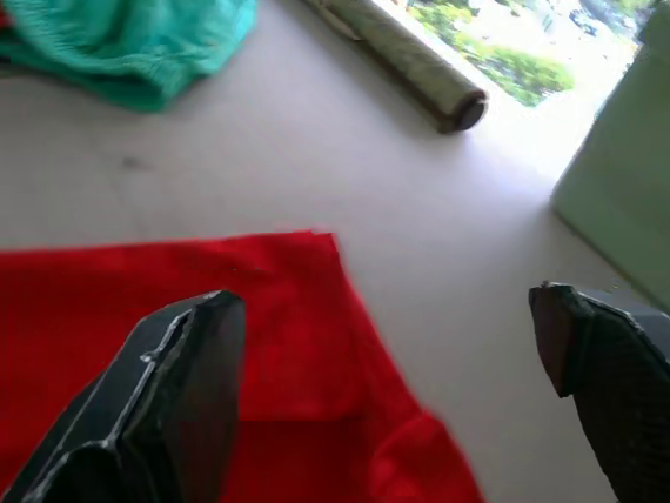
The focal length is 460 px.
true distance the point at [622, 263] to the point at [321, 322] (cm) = 20.2
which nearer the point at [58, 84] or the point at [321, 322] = point at [321, 322]
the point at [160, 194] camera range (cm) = 21.9
